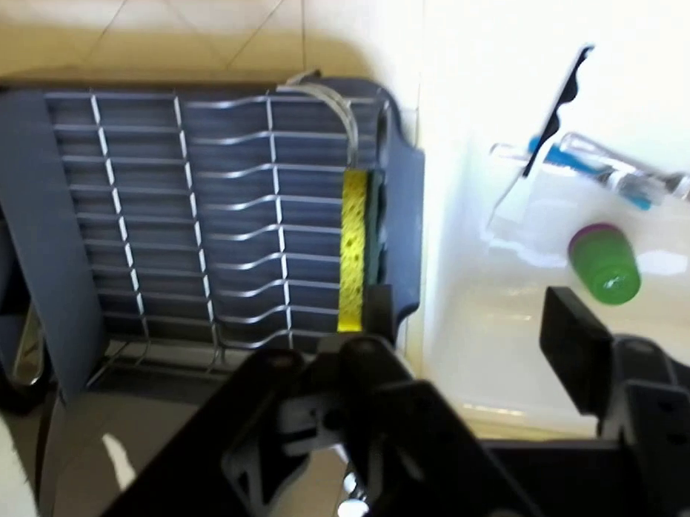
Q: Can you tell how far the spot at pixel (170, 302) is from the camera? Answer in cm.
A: 60.8
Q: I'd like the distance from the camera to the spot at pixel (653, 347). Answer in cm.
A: 12.2
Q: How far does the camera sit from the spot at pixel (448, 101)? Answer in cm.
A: 52.4
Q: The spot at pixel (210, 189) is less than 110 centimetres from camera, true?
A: Yes.
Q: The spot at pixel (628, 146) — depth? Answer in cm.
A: 64.4
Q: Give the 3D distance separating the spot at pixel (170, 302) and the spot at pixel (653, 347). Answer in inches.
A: 21.8
